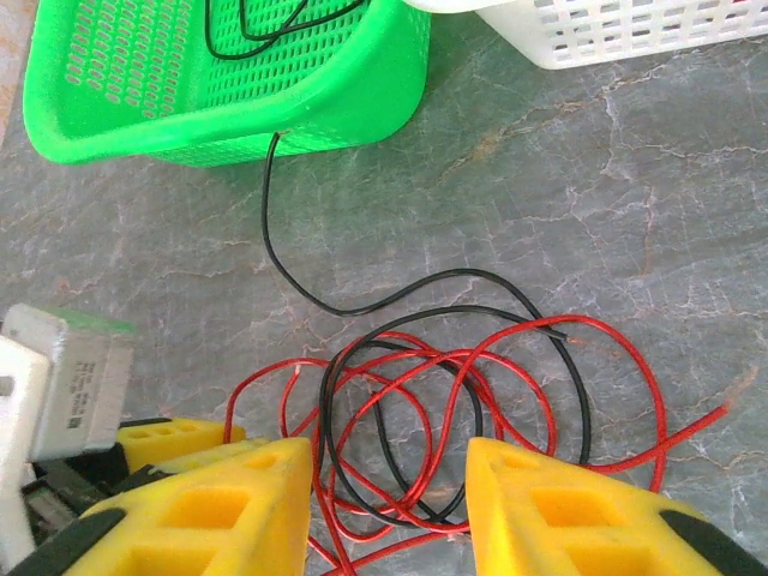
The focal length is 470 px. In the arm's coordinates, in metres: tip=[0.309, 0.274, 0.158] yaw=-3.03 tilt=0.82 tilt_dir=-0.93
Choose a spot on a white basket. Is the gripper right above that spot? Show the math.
White basket: pixel (558, 33)
Where the gripper would land: (536, 423)
Gap right in the image: about 0.030 m
Gap up in the image: about 0.155 m
Image right, in the arm's axes = (cos(yaw), sin(yaw)) = (cos(-3.03), sin(-3.03)) = (-0.994, -0.111)
Image up, in the arm's axes = (-sin(yaw), cos(yaw)) = (0.111, -0.994)
Move = gap right * image right + gap up * image up = 0.030 * (-0.994, -0.111) + 0.155 * (0.111, -0.994) = (-0.013, -0.157) m
Target = tip + move = (0.309, 0.274) + (-0.013, -0.157) = (0.296, 0.117) m
Distance to move = sqrt((-0.013)^2 + (-0.157)^2) = 0.158 m
Lined up (within 0.02 m)? 0.158 >= 0.02, so no
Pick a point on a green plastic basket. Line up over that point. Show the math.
Green plastic basket: pixel (126, 81)
Where the gripper would land: (536, 423)
Gap right in the image: about -0.249 m
Gap up in the image: about 0.224 m
Image right, in the arm's axes = (cos(yaw), sin(yaw)) = (cos(-3.03), sin(-3.03)) = (-0.994, -0.111)
Image up, in the arm's axes = (-sin(yaw), cos(yaw)) = (0.111, -0.994)
Move = gap right * image right + gap up * image up = -0.249 * (-0.994, -0.111) + 0.224 * (0.111, -0.994) = (0.272, -0.195) m
Target = tip + move = (0.309, 0.274) + (0.272, -0.195) = (0.581, 0.079) m
Distance to move = sqrt(0.272^2 + (-0.195)^2) = 0.335 m
Lined up before moving (within 0.02 m)? 0.335 >= 0.02, so no
